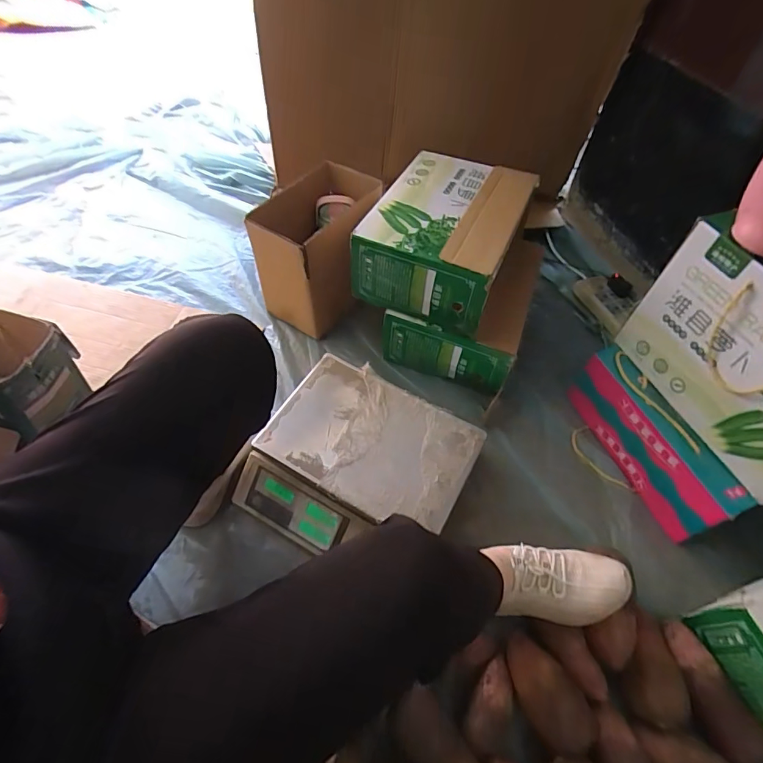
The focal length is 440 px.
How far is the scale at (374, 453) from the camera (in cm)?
76.2
